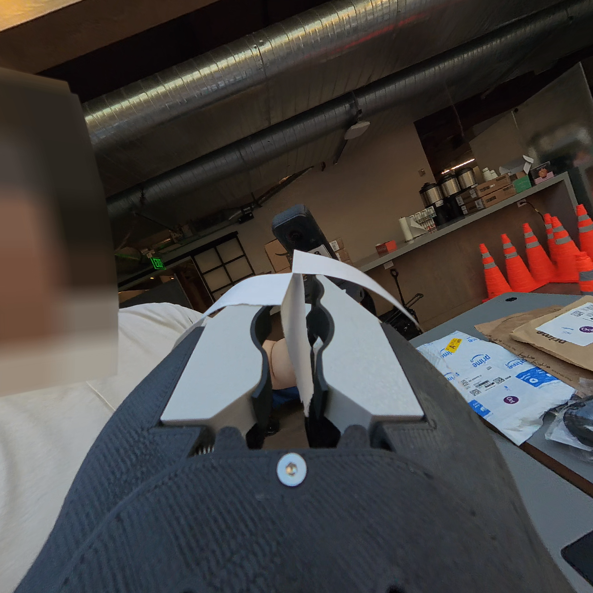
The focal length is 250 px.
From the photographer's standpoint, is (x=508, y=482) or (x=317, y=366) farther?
(x=317, y=366)

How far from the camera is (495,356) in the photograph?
0.630m

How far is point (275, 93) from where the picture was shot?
6.052 ft

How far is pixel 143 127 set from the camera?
164.4 cm

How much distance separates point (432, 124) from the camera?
4966mm

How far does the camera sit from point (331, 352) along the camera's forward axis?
83mm

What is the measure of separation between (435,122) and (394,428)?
659.7cm

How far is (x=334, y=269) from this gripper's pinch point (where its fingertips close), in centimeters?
2.5

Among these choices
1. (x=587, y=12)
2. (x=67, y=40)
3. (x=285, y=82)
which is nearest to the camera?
(x=67, y=40)

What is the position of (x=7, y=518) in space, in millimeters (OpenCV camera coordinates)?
(-230, 177, 198)

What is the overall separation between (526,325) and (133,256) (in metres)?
4.891

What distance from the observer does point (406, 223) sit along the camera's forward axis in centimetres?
302.8

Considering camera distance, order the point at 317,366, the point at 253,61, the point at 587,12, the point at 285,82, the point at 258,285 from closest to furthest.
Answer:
the point at 317,366 → the point at 258,285 → the point at 253,61 → the point at 285,82 → the point at 587,12

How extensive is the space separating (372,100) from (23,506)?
3452mm

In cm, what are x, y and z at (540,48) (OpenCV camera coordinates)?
(296.8, -302.1, 303.2)

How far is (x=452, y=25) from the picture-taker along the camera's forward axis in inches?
77.87

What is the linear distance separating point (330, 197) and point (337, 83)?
294.8 centimetres

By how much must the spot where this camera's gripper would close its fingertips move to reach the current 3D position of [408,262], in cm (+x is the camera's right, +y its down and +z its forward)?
(132.7, -39.5, 279.3)

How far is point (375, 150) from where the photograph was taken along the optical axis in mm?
4965

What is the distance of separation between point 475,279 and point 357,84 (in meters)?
2.498

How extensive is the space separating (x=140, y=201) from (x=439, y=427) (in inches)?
118.76

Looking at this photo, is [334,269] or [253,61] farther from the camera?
[253,61]

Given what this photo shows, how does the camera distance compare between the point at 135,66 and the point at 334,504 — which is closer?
the point at 334,504

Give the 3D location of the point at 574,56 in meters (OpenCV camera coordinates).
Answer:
(4.420, -3.812, 3.949)

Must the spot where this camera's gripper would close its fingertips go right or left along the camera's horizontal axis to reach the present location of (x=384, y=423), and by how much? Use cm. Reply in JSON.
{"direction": "right", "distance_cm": 2.4}

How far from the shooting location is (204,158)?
8.143ft

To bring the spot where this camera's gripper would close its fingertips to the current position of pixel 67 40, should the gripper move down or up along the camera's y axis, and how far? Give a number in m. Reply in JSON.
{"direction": "up", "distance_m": 1.295}
